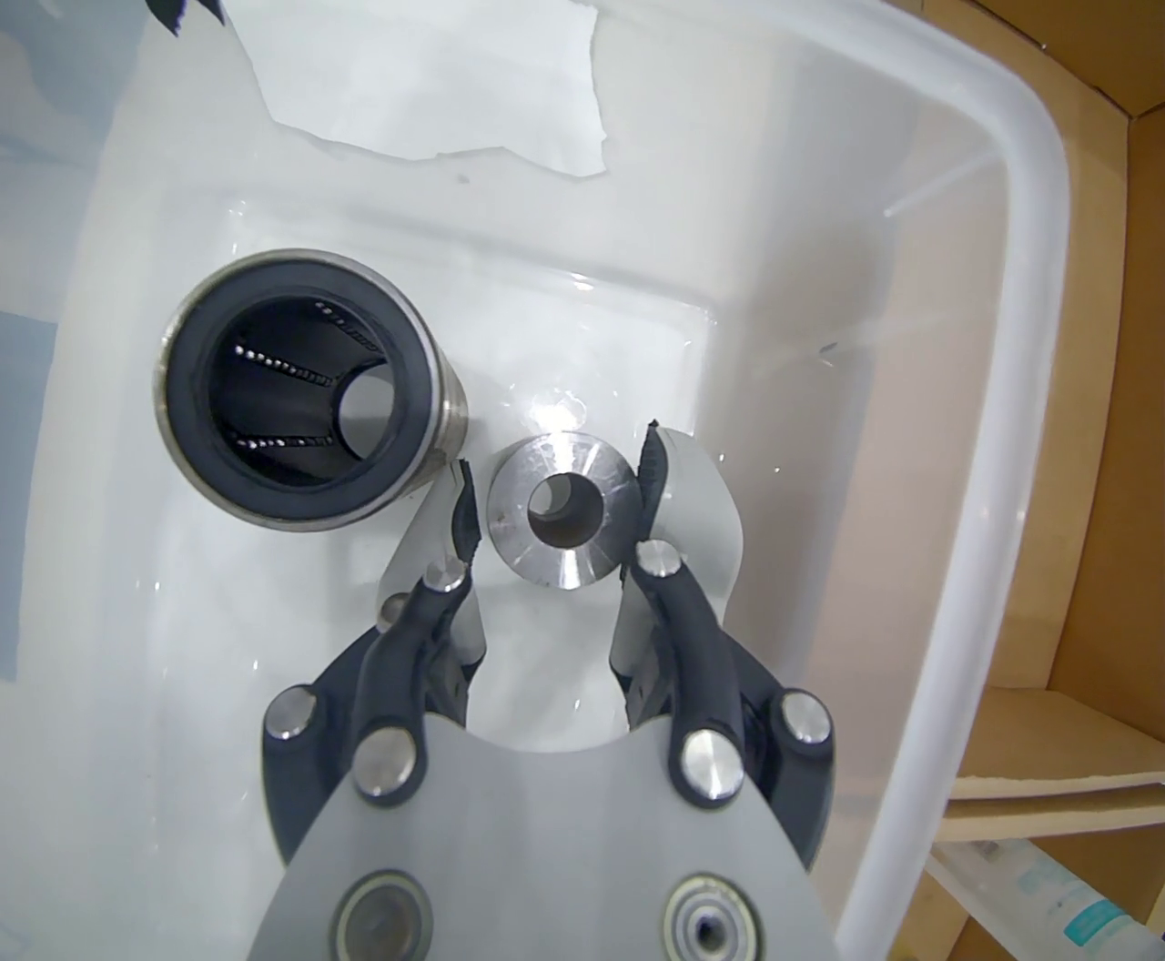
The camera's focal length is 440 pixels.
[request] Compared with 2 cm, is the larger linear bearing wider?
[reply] Yes.
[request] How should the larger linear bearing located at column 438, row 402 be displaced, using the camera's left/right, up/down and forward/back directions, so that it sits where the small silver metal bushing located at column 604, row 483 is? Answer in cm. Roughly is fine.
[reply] 3 cm to the right, 2 cm down and 2 cm forward.
